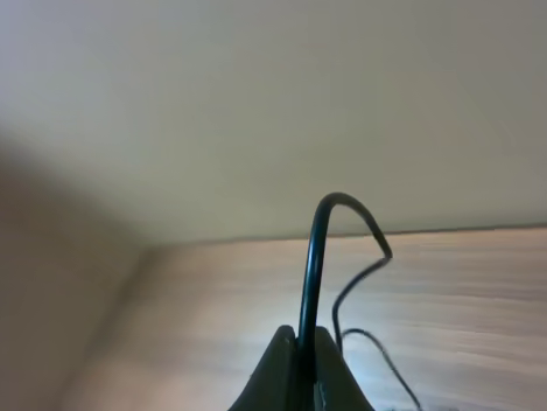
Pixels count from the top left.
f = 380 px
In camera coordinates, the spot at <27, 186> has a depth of 80 centimetres.
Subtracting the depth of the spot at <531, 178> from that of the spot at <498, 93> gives -7 centimetres.
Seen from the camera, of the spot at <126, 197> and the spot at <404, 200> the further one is the spot at <126, 197>.
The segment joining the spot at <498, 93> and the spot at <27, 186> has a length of 85 centimetres.
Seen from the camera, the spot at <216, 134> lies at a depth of 53 centimetres.
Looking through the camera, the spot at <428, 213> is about 51 centimetres away.
